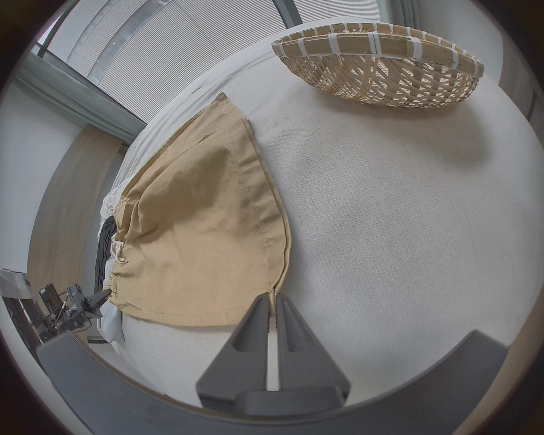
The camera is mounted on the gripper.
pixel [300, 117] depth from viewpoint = 15.3 centimetres
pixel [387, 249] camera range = 8.8 centimetres
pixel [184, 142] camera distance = 26.9 centimetres
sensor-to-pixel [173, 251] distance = 17.2 centimetres
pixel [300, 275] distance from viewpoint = 11.2 centimetres
